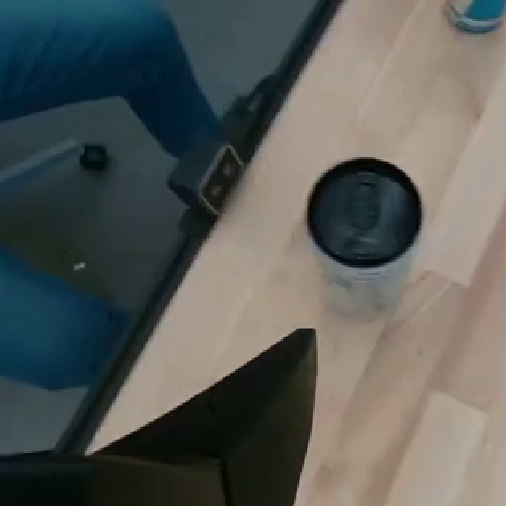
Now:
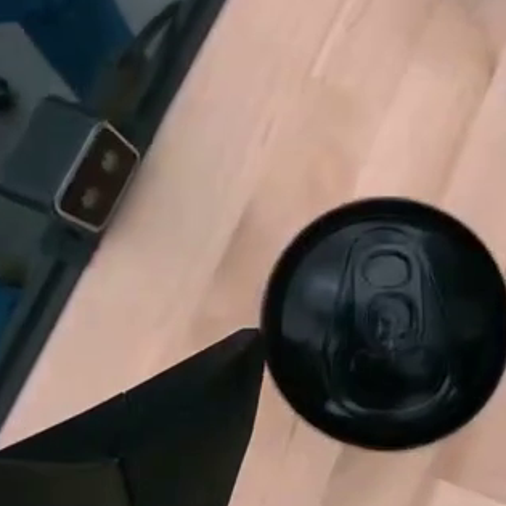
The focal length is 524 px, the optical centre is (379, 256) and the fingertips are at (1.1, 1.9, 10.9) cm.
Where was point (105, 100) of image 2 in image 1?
[228, 133]
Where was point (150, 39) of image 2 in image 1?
[253, 98]
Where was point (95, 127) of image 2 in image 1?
[223, 147]
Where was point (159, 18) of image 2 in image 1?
[259, 86]
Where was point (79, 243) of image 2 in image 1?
[202, 224]
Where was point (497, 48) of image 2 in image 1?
[482, 101]
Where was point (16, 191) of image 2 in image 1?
[177, 184]
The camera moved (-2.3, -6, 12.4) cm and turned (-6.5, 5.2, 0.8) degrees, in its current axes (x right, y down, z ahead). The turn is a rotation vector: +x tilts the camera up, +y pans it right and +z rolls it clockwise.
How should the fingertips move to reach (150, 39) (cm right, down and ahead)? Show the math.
Match in image 1: (253, 98)
Lens distortion: small
Corrected for the turn = (253, 98) rotated by (6.5, -5.2, -0.8) degrees = (192, 27)
Shift in x = 192 - 150 = 42 px
Pixels from centre = 192 - 379 = -187 px
Depth = (focal length · move right - pixels from centre · move ahead) / shift = (524 · (-2.3) - (-187) · 12.4) / 42 = (-1205.2 - (-2318.8)) / 42 = 1113.6 / 42 = 26.5 cm
Right of the camera ≈ -11.7 cm
Down from the camera ≈ -11.1 cm
Offset = (right, down, depth) - fingertips = (-11.7, -11.1, 26.5) - (1.1, 1.9, 10.9) = (-12.8, -13.0, 15.6) cm
Is that point where the fingertips would close? no
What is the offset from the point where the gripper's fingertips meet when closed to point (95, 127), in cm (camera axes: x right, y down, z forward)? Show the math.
Match in image 1: (223, 147)
Lens distortion: small
Corrected for the turn = (223, 147) rotated by (6.5, -5.2, -0.8) degrees = (162, 81)
Shift in x = 162 - 95 = 67 px
Pixels from centre = 162 - 379 = -217 px
Depth = (focal length · move right - pixels from centre · move ahead) / shift = (524 · (-2.3) - (-217) · 12.4) / 67 = (-1205.2 - (-2690.8)) / 67 = 1485.6 / 67 = 22.2 cm
Right of the camera = (x - centre x) · depth / focal length = (95 - 379) · 22.2 / 524 = -12.0 cm
Down from the camera = (y - centre y) · depth / focal length = (127 - 256) · 22.2 / 524 = -5.5 cm
Offset = (right, down, depth) - fingertips = (-12.0, -5.5, 22.2) - (1.1, 1.9, 10.9) = (-13.1, -7.4, 11.3) cm
Is that point where the fingertips would close? no
